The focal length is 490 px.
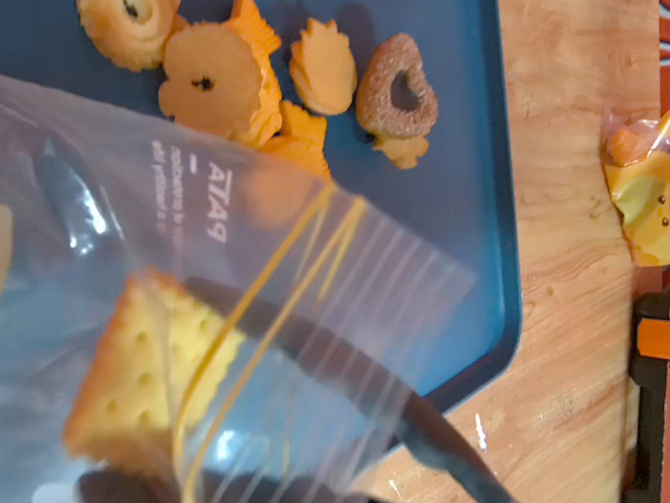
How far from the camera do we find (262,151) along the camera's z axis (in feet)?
0.685

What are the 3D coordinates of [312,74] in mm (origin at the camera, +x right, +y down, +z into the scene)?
(-12, -76, 229)

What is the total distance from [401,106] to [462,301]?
0.141 metres

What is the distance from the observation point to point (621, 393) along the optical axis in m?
0.572

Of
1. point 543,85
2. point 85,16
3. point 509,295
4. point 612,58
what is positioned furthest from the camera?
point 612,58

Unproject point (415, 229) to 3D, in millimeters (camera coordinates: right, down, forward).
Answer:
(44, -12, 315)

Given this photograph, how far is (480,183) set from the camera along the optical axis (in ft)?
1.207

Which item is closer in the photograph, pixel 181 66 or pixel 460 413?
pixel 181 66

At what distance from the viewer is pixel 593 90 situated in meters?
0.516

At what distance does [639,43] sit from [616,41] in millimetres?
57

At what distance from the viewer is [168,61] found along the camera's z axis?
0.180m

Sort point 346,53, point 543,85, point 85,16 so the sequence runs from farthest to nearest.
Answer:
1. point 543,85
2. point 346,53
3. point 85,16

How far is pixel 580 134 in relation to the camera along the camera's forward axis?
1.627 ft

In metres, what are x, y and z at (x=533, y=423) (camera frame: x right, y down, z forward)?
(0.150, 0.129, 0.441)

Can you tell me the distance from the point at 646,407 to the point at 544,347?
0.212 metres

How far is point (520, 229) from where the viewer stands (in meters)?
0.422

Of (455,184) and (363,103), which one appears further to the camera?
(455,184)

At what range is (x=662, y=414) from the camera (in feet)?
1.844

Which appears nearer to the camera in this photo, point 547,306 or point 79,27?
point 79,27

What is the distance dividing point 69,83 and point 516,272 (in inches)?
12.72

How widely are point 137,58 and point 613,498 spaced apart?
1.951 feet

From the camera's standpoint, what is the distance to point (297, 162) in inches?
8.75

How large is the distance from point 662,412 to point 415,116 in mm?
446
